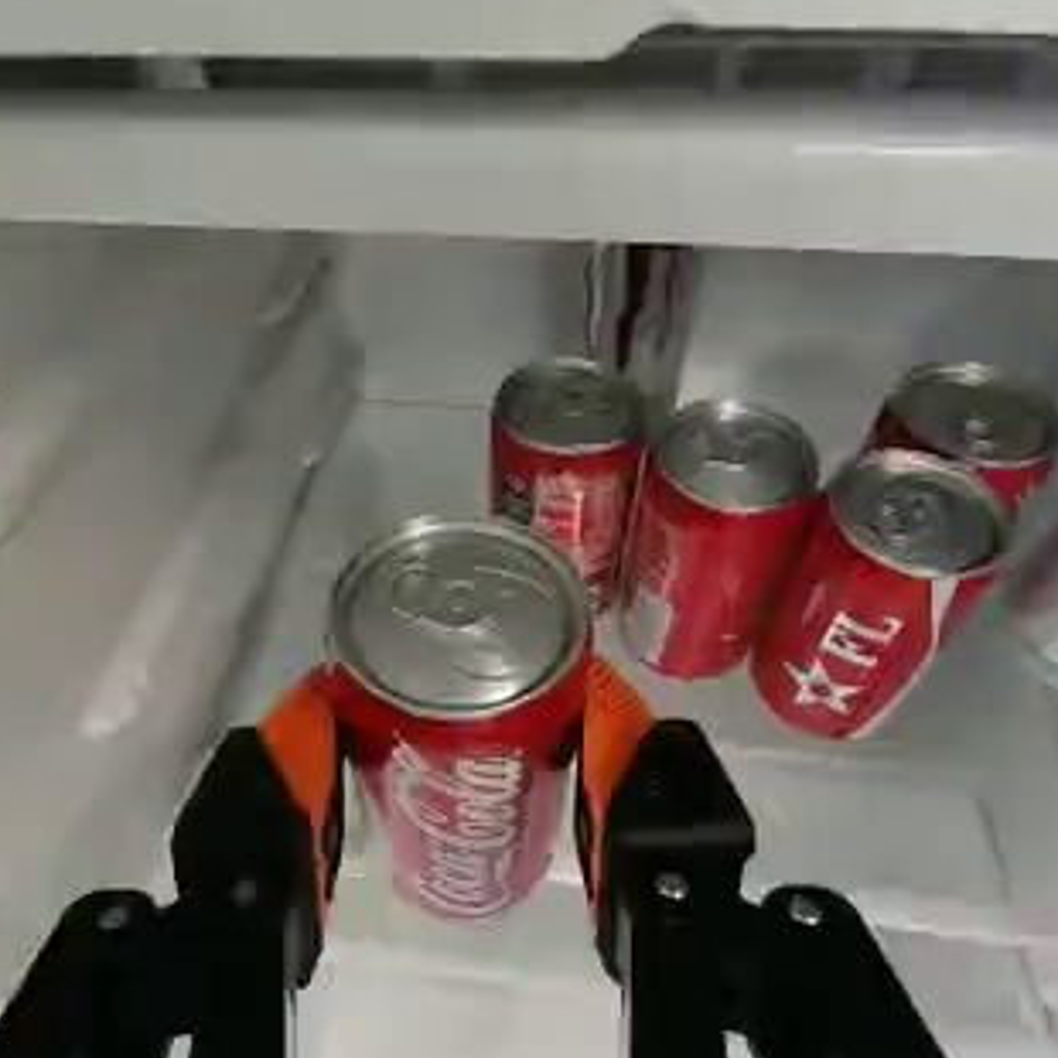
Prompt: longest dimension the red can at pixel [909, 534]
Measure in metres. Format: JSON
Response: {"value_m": 0.109}

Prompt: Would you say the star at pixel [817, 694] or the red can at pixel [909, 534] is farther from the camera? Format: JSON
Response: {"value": "star"}

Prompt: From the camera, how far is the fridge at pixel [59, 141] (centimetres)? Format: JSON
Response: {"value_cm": 12.0}

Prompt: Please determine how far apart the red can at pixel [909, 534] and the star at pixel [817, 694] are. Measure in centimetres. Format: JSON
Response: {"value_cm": 7.4}

